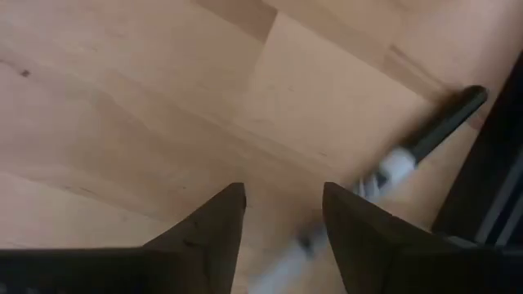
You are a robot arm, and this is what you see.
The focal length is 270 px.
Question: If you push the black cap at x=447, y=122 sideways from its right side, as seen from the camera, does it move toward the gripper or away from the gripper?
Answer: Toward the gripper.

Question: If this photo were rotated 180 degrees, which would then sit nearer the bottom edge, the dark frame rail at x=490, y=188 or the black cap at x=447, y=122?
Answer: The black cap.

